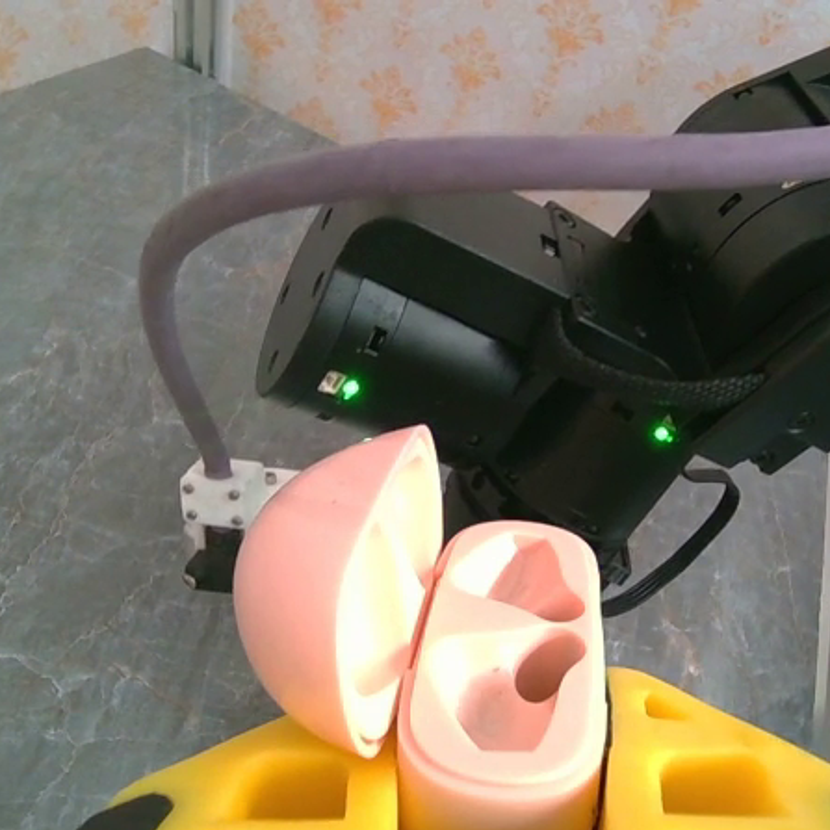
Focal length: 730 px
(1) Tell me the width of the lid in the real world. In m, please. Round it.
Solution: 0.02
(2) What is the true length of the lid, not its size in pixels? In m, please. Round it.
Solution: 0.03
